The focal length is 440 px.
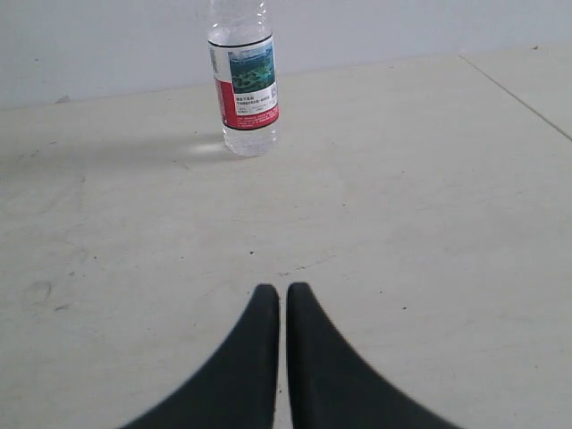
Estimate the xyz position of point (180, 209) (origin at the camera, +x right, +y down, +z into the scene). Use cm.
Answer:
(-10.0, 1.2, 42.3)

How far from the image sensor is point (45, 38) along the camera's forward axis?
1.921 feet

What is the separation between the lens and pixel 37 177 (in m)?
0.485

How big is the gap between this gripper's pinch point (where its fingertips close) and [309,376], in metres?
0.046

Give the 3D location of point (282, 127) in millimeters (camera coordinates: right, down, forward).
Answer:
(-2, -84, 536)

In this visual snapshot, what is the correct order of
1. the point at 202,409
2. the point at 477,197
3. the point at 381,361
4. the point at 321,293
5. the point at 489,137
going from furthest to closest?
1. the point at 489,137
2. the point at 477,197
3. the point at 321,293
4. the point at 381,361
5. the point at 202,409

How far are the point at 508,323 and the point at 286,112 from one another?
0.363 metres

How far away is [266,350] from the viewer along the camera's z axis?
83 mm

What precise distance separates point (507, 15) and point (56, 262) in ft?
2.206

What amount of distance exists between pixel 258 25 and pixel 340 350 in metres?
0.382

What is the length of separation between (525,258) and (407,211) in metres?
0.099

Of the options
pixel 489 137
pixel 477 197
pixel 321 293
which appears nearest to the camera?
pixel 321 293

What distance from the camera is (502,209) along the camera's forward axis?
0.389 meters

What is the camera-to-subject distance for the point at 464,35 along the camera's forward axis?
0.664 m

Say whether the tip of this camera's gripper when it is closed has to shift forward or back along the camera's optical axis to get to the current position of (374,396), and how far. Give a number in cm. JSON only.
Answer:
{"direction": "back", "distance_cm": 5.2}

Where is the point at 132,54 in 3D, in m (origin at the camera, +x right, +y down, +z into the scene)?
(-0.210, -0.196, 0.614)

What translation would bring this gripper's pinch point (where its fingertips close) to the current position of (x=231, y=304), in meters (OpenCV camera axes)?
(-0.039, 0.048, 0.207)

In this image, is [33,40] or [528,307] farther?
[33,40]

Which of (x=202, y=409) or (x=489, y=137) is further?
(x=489, y=137)

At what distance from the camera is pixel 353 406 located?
2.55 inches

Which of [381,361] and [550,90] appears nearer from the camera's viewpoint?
[381,361]

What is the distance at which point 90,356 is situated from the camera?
0.303 metres

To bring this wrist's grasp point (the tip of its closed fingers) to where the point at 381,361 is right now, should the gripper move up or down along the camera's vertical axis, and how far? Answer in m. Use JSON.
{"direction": "down", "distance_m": 0.073}

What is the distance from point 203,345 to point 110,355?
0.207 ft

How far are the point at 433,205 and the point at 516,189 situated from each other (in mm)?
82

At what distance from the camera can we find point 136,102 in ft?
2.042

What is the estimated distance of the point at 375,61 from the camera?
0.668 meters
